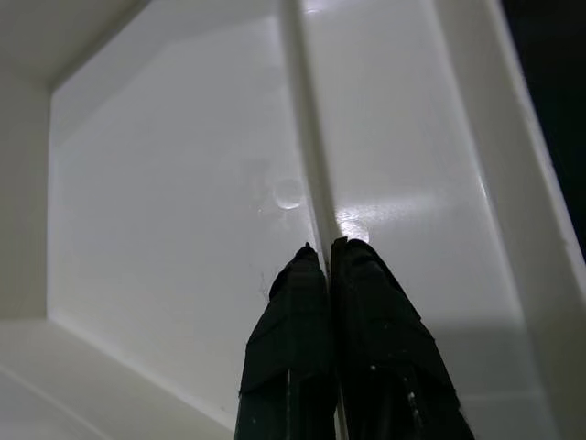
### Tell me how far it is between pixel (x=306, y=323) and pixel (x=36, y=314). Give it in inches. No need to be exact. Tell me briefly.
About 8 in.

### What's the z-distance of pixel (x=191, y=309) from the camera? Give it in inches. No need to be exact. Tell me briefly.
5 in or so.

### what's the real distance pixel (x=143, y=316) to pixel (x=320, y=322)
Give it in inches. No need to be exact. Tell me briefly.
Around 4 in.

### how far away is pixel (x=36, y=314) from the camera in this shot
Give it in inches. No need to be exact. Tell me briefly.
Looks like 8 in.

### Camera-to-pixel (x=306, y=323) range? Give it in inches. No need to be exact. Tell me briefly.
Roughly 3 in from the viewpoint.

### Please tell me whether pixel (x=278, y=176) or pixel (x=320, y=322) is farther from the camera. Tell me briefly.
I think pixel (x=278, y=176).

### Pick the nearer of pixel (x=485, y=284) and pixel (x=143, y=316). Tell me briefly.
Pixel (x=485, y=284) is nearer.

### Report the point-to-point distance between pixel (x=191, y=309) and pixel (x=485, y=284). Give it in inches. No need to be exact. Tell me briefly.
Looks like 4 in.

